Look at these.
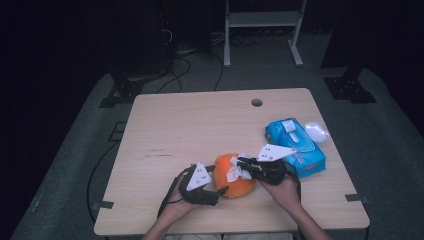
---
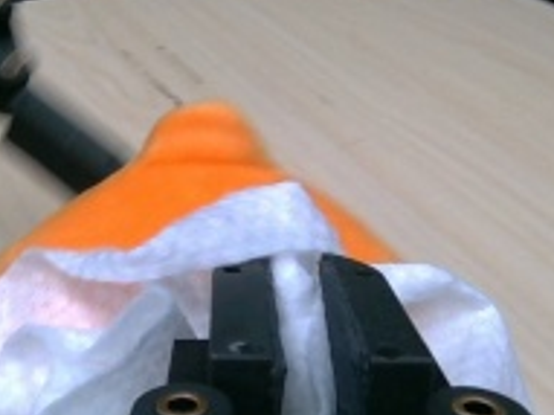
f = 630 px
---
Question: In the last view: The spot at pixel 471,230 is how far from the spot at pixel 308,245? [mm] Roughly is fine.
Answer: 215

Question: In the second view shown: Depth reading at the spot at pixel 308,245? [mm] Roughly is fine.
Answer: 108

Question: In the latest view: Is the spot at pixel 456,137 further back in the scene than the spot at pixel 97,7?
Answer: Nope

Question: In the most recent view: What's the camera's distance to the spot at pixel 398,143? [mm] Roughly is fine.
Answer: 359

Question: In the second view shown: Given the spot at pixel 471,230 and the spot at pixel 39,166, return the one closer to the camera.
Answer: spot at pixel 39,166

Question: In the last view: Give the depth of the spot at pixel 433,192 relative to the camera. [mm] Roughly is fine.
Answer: 326

